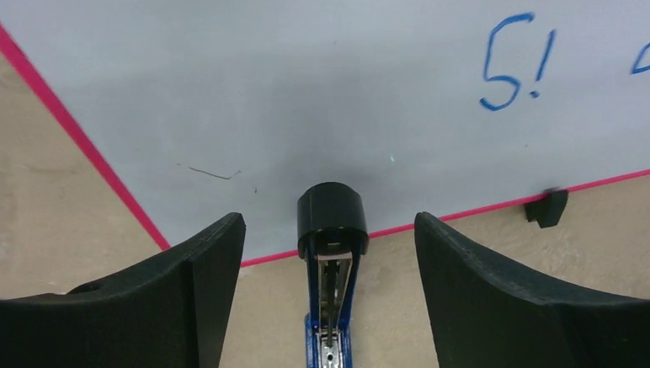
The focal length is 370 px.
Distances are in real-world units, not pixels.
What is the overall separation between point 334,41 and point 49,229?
25.3 centimetres

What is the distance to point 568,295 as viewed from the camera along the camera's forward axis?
0.213 feet

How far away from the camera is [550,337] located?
0.06 m

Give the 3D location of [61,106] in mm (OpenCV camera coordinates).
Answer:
(-96, -28, 133)

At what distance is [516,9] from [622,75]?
0.09 metres

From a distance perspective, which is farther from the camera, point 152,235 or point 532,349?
point 152,235

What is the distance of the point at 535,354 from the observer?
2.42 inches

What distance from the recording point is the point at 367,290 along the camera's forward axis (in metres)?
0.27

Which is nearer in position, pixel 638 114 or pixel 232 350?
pixel 638 114

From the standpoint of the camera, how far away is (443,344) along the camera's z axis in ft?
0.37

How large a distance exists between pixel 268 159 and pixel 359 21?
0.07 m

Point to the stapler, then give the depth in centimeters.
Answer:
[329,329], 22.3 centimeters

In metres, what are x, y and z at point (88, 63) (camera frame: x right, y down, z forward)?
(-0.080, -0.041, 0.125)

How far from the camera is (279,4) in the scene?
12.3 cm

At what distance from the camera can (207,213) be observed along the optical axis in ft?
0.63

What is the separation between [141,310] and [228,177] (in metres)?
0.11

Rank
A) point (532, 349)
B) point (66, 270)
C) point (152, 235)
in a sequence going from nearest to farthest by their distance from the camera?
point (532, 349) < point (152, 235) < point (66, 270)

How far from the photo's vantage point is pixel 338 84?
0.15 m
